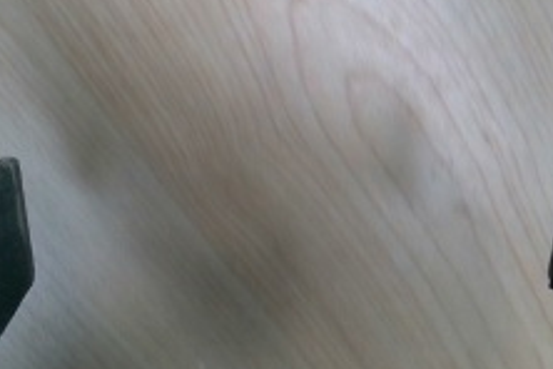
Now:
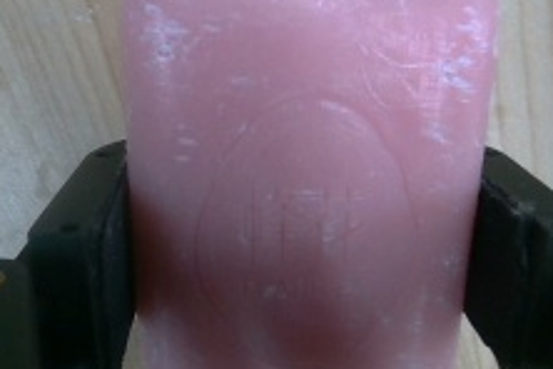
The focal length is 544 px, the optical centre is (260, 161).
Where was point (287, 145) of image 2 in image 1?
out of view
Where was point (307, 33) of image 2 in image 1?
out of view
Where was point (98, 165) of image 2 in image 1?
on the gripper
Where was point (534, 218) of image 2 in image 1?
on the gripper
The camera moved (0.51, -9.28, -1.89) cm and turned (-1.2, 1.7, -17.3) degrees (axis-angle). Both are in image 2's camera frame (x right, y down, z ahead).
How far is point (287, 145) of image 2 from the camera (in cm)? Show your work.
Match in image 1: out of view, so can't triangulate
Depth ≈ 6.3 cm
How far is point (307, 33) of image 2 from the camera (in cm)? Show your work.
Match in image 1: out of view, so can't triangulate
Depth ≈ 6.0 cm
